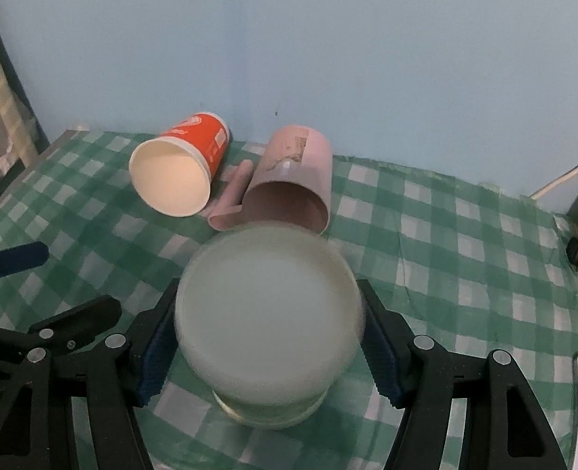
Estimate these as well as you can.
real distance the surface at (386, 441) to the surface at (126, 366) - 0.187 m
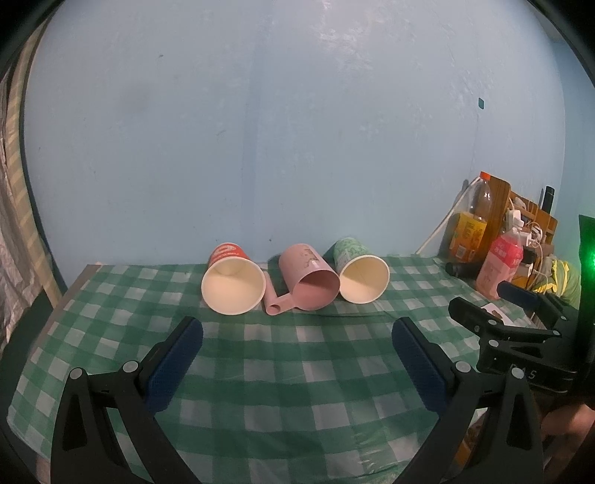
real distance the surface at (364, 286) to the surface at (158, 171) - 0.416 m
